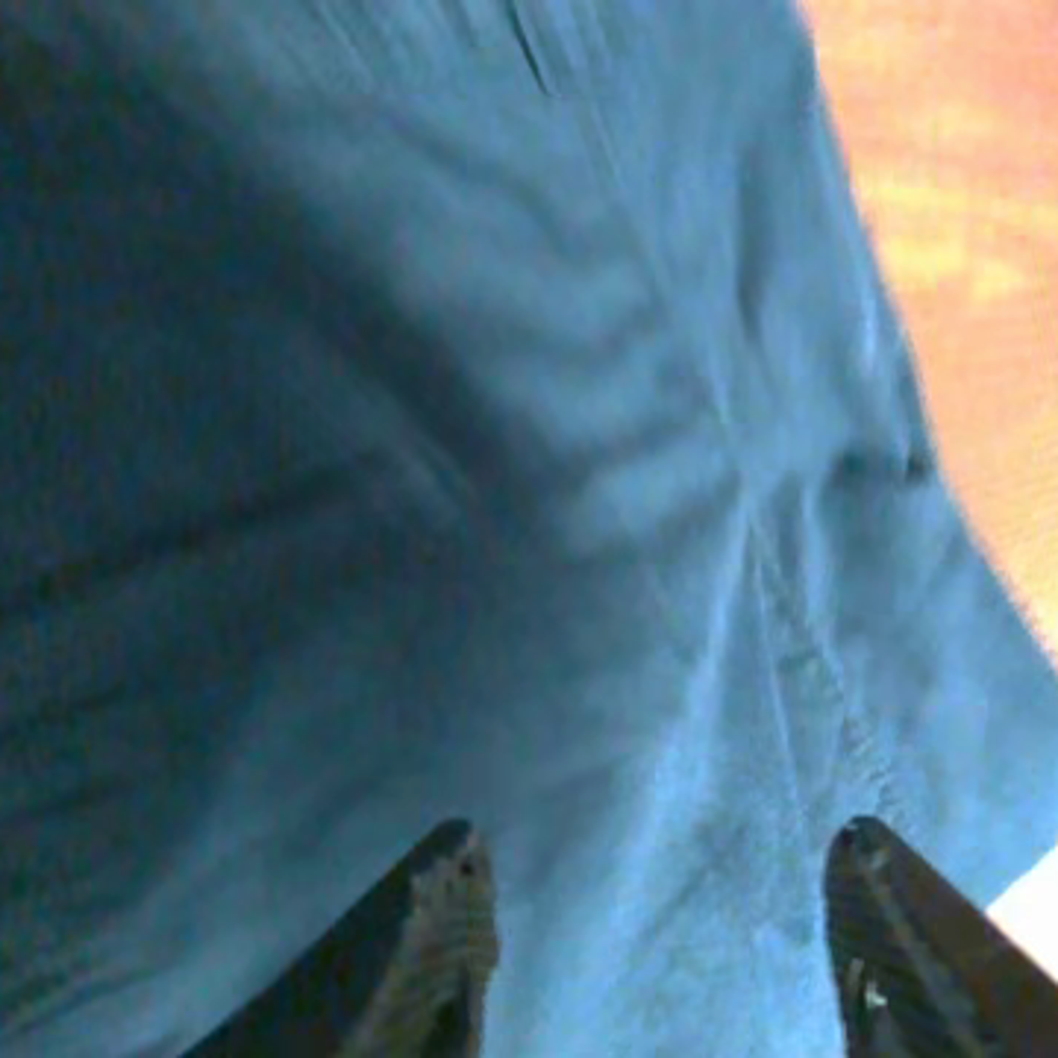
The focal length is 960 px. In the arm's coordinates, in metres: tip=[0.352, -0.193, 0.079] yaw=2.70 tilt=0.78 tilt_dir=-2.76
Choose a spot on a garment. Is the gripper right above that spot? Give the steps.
Garment: pixel (333, 498)
Where the gripper would land: (374, 755)
Error right in the image: about -0.009 m
Error up in the image: about 0.045 m
Image right, in the arm's axes = (cos(yaw), sin(yaw)) = (cos(2.70), sin(2.70)) = (-0.904, 0.427)
Image up, in the arm's axes = (-sin(yaw), cos(yaw)) = (-0.427, -0.904)
Move = error right * image right + error up * image up = -0.009 * (-0.904, 0.427) + 0.045 * (-0.427, -0.904) = (-0.011, -0.045) m
Target = tip + move = (0.352, -0.193) + (-0.011, -0.045) = (0.341, -0.238) m
Distance to move = sqrt((-0.011)^2 + (-0.045)^2) = 0.046 m
Lined up (within 0.02 m)? 0.046 >= 0.02, so no
